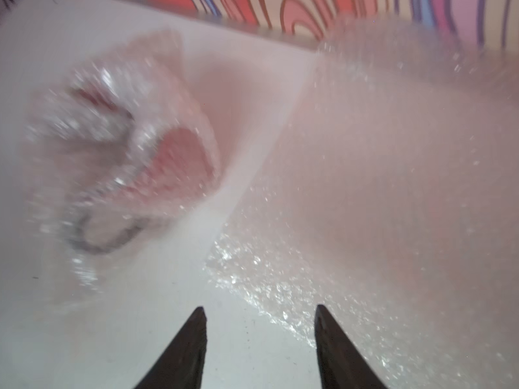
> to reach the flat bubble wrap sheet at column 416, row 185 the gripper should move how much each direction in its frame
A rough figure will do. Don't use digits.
Right by fourteen centimetres, up by zero centimetres and forward by twelve centimetres
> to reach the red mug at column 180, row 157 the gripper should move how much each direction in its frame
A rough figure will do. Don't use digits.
Left by six centimetres, up by four centimetres and forward by nine centimetres
